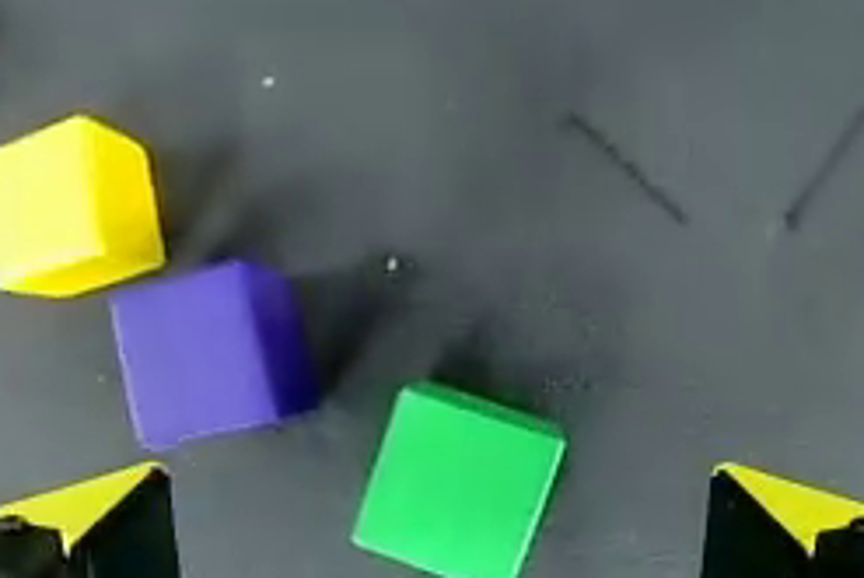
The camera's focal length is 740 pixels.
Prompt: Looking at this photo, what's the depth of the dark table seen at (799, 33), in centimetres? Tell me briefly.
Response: Roughly 15.9 centimetres from the viewpoint.

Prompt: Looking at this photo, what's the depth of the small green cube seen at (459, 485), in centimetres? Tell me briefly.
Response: Roughly 11.8 centimetres from the viewpoint.

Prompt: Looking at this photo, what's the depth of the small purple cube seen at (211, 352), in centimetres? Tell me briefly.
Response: Roughly 12.6 centimetres from the viewpoint.

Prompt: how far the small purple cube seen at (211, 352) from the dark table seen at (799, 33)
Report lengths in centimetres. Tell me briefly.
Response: Roughly 14.5 centimetres.

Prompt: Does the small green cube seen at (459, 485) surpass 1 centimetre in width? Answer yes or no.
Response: Yes

